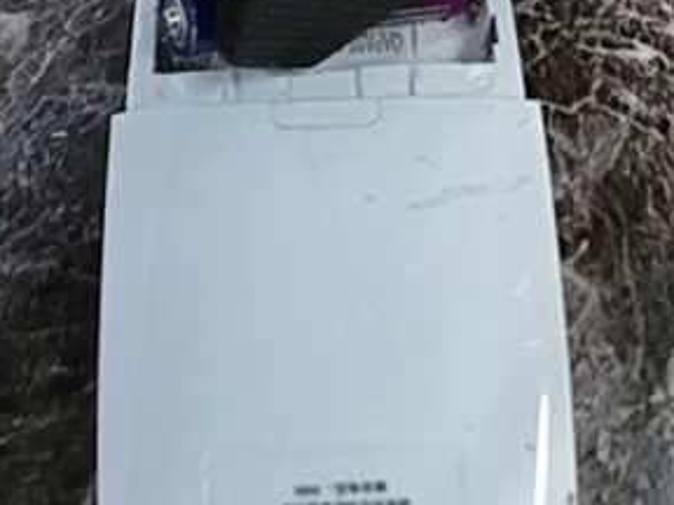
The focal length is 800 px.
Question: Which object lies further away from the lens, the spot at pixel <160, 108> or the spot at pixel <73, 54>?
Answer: The spot at pixel <73, 54> is further.

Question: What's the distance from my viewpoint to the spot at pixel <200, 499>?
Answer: About 8cm.

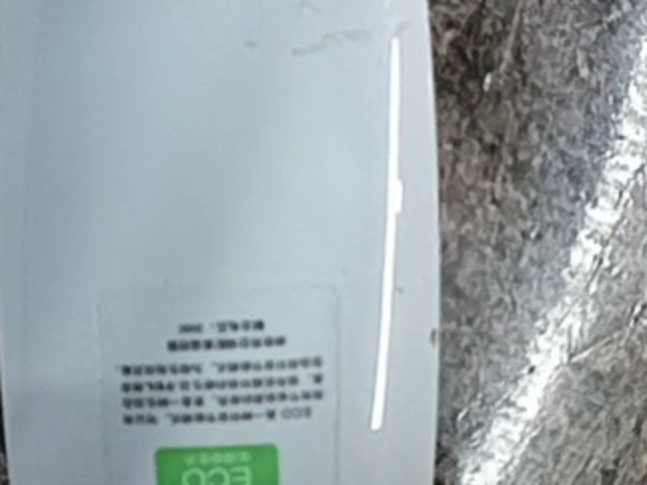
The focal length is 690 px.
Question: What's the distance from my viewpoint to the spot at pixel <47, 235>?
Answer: About 8cm.

